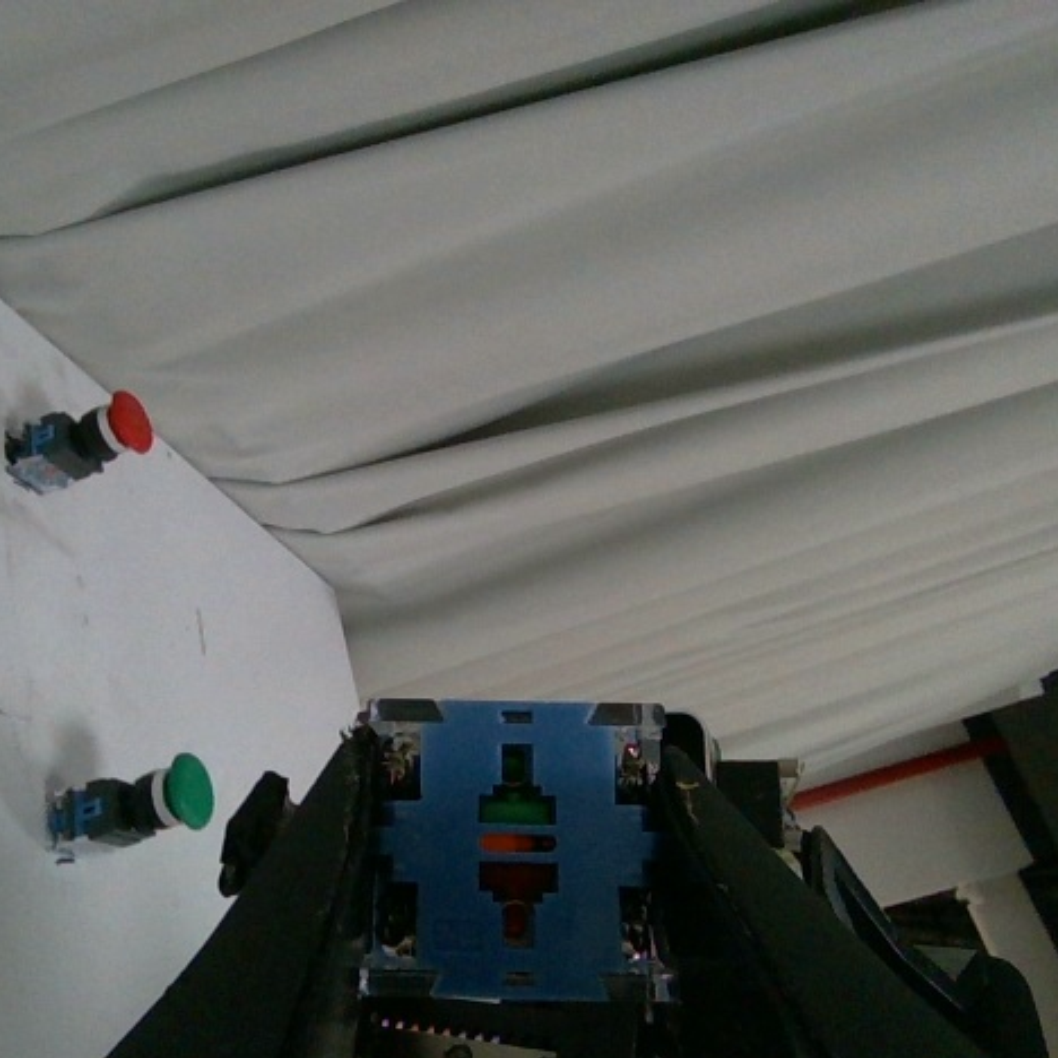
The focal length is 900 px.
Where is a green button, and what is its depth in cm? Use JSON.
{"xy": [186, 785], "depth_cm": 43.0}
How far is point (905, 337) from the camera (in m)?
0.76
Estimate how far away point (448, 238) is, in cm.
54.9
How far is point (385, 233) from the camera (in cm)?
53.4
